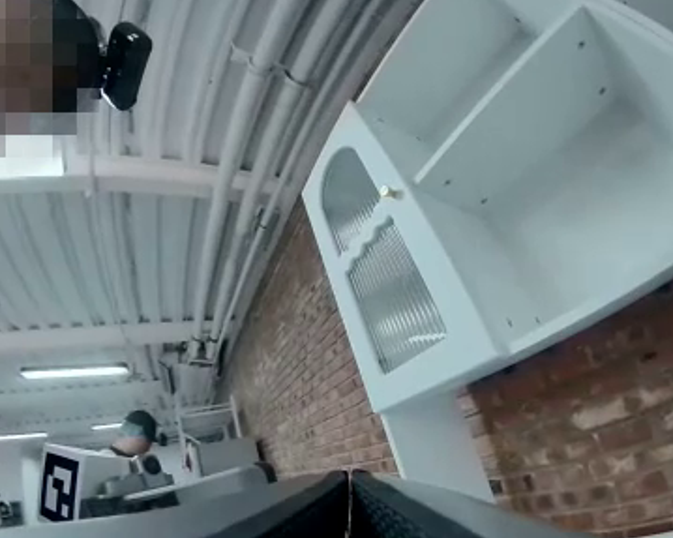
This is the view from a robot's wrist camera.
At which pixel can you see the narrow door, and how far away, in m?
[390, 283], 0.53 meters
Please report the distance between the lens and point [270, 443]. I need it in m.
~1.96 meters
